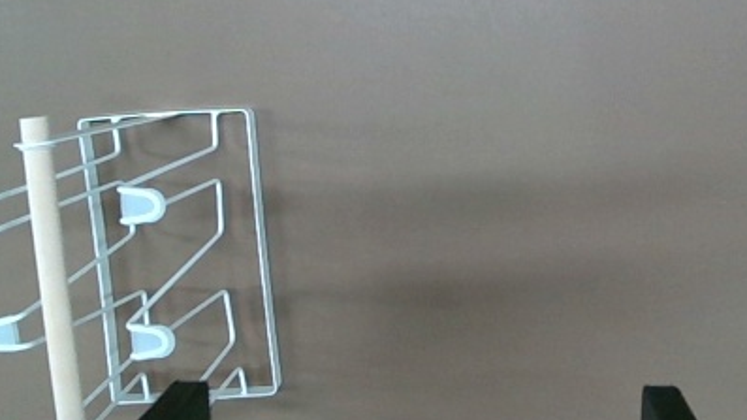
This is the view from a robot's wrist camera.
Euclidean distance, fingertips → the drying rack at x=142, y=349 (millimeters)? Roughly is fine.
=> 332 mm
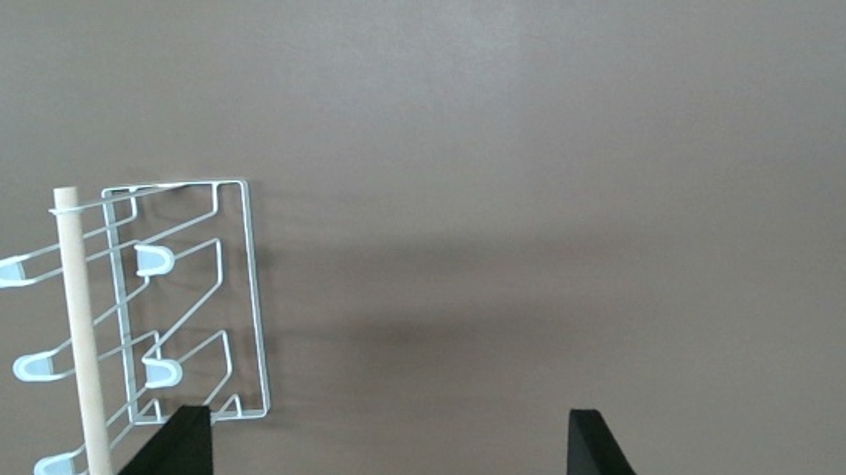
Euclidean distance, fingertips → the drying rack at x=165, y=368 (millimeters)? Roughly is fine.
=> 320 mm
